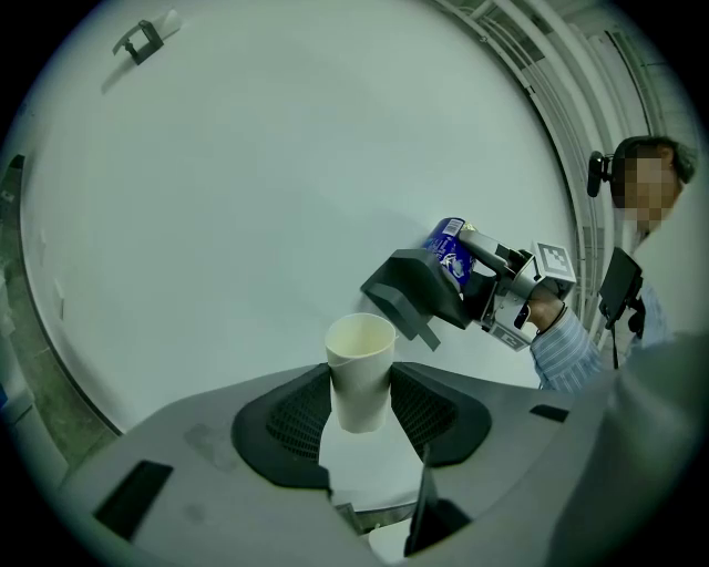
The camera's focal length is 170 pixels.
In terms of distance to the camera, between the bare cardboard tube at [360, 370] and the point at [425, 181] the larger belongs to the point at [425, 181].
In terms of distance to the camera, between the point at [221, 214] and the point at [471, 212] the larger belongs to the point at [471, 212].
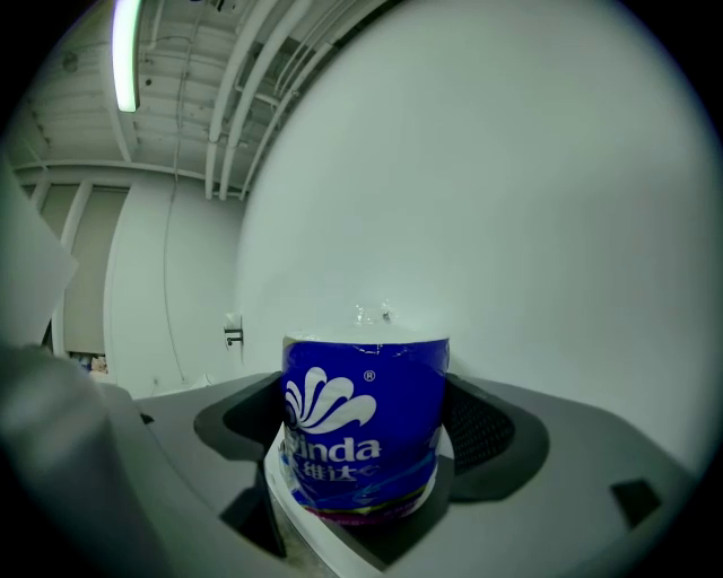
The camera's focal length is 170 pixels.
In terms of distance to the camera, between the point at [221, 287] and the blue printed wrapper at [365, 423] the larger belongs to the point at [221, 287].
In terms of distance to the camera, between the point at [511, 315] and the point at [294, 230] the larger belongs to the point at [294, 230].
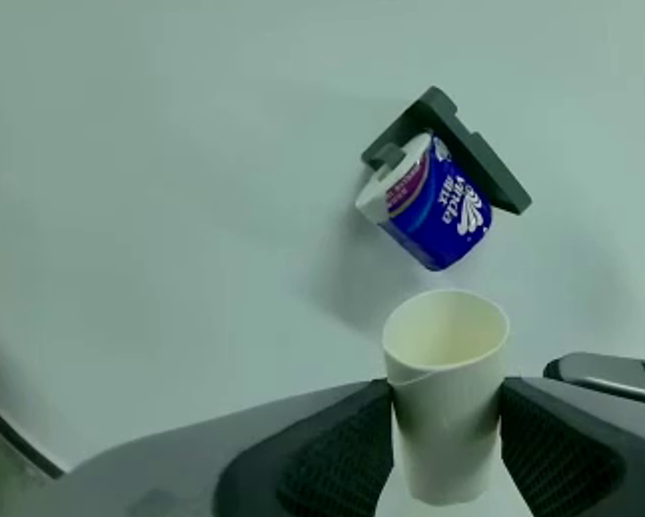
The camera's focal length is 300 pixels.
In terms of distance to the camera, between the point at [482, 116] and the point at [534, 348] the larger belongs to the point at [534, 348].
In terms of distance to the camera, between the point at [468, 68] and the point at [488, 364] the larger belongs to the point at [468, 68].
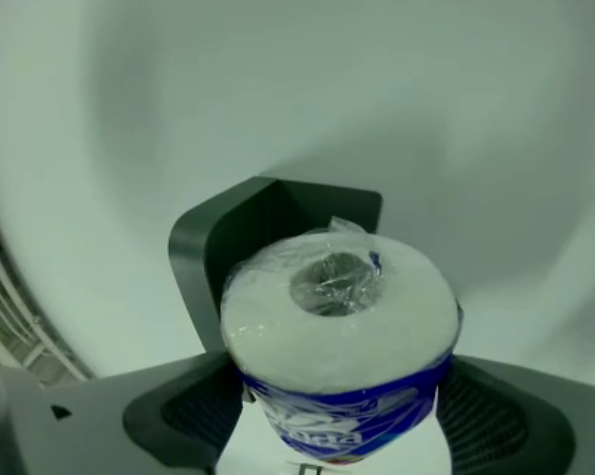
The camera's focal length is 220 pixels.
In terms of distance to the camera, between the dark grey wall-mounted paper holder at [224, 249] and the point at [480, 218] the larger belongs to the point at [480, 218].
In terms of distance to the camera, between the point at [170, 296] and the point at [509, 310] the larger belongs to the point at [170, 296].
